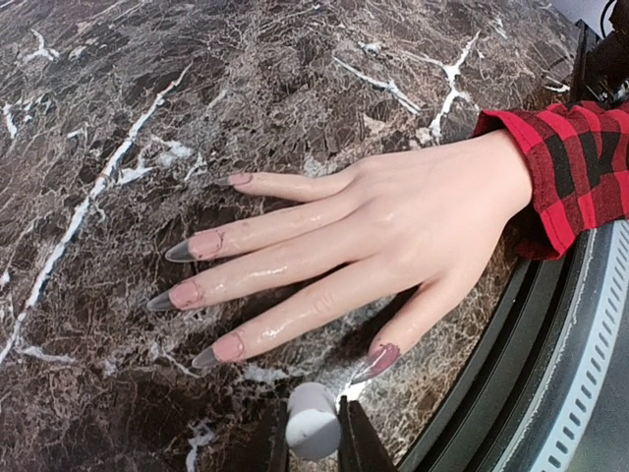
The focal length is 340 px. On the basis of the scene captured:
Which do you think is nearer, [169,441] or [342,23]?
[169,441]

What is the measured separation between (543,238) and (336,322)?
14.4 cm

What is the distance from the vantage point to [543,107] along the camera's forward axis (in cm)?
24.4

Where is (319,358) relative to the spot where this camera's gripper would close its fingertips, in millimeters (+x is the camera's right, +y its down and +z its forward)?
(4, 2, 58)

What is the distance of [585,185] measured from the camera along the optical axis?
0.168 m

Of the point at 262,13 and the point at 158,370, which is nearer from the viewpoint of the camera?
the point at 158,370

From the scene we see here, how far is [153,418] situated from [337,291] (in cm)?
10.3

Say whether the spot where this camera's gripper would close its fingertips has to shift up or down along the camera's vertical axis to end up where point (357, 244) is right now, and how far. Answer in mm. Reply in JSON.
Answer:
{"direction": "up", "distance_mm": 51}

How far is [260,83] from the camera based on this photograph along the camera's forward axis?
0.195 meters

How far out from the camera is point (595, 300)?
7.30 inches

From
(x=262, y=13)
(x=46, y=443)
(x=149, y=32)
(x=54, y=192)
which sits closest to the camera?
(x=46, y=443)

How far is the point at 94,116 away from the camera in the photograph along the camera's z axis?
17.1cm

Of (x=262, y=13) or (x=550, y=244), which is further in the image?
(x=262, y=13)

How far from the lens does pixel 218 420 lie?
0.134m

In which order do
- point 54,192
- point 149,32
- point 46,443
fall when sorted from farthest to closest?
point 149,32 > point 54,192 > point 46,443

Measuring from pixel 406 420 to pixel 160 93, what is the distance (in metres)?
0.229

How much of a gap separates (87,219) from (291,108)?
0.432 ft

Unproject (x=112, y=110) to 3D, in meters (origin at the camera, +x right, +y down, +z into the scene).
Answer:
(-0.119, -0.078, 0.174)

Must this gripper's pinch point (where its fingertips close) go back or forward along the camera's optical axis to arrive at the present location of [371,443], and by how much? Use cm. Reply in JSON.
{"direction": "back", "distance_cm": 2.5}

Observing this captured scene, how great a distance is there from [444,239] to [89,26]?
29.6 centimetres

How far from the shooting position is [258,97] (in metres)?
0.191

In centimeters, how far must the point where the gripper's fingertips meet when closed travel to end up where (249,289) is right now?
5.5

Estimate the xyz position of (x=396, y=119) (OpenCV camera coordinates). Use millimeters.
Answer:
(58, -76, 203)

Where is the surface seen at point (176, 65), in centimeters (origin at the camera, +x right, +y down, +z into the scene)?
(-8.5, -11.3, 19.1)

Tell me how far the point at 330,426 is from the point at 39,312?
15.3cm

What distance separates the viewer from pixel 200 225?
0.161 metres

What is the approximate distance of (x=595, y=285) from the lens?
18.9 centimetres
